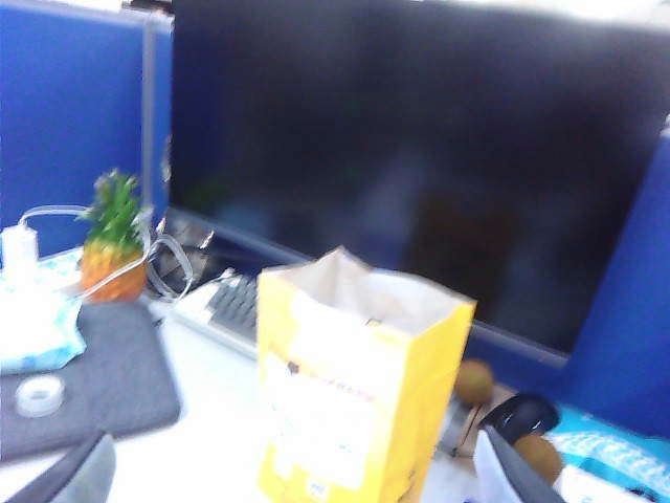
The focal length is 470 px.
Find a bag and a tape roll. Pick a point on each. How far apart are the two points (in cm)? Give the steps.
Bag: at (361, 345), depth ≈ 36.1 cm
Tape roll: at (38, 393), depth ≈ 55.4 cm
Difference across the image ≈ 37.8 cm
Depth difference = 55.4 − 36.1 = 19.3 cm
Straight-line distance = √(difference across the image² + depth difference²) = √(37.8² + 19.3²) = 42.4 cm
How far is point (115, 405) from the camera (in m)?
0.576
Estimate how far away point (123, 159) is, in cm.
92.5
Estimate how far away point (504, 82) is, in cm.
50.1
